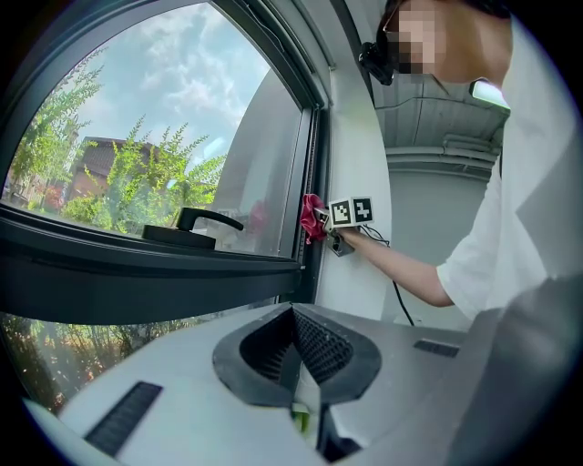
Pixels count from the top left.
[INFO] depth of the spot at pixel (x=244, y=114) (centimetres): 33.2
[INFO] depth of the spot at pixel (x=387, y=135) (centimetres): 123.3
[INFO] depth of the cloth located at (x=311, y=217) (centimetres): 42.1
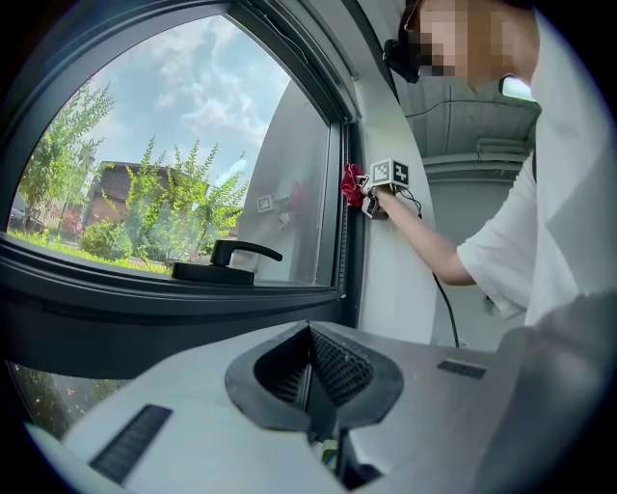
[INFO] depth of the cloth located at (x=351, y=185) (centimetres): 44.0
[INFO] depth of the spot at pixel (x=219, y=253) (centimetres): 18.2
[INFO] depth of the spot at pixel (x=284, y=320) (centimetres): 23.6
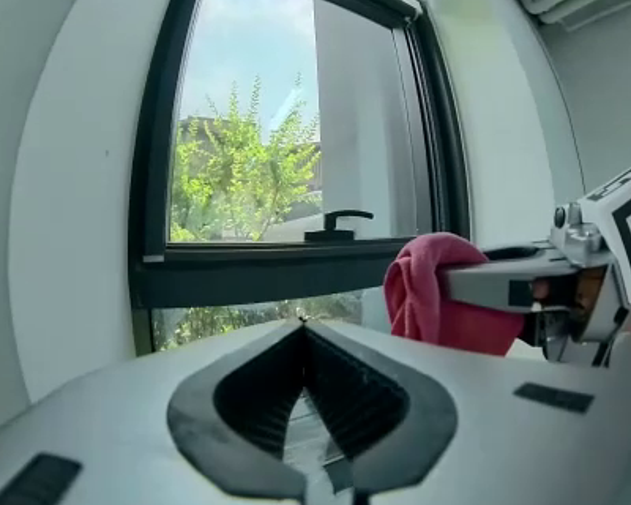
[INFO] depth of the cloth located at (x=437, y=295) (centimetres): 17.3
[INFO] depth of the spot at pixel (x=349, y=311) (centimetres): 59.6
[INFO] depth of the spot at pixel (x=455, y=224) (centimetres): 61.4
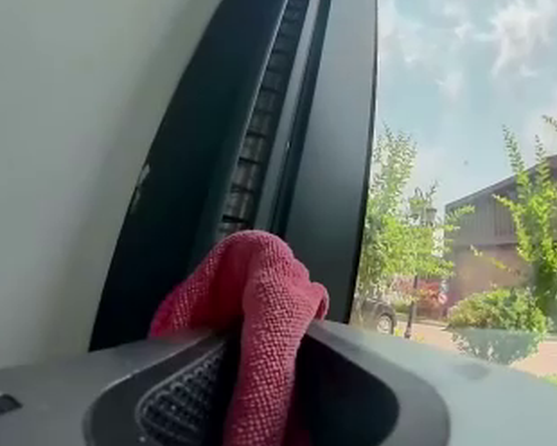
[INFO] depth of the spot at pixel (x=326, y=267) (centimetres): 14.3
[INFO] depth of the spot at pixel (x=232, y=72) (centimetres): 15.5
[INFO] depth of the spot at pixel (x=371, y=349) (centimetres): 8.1
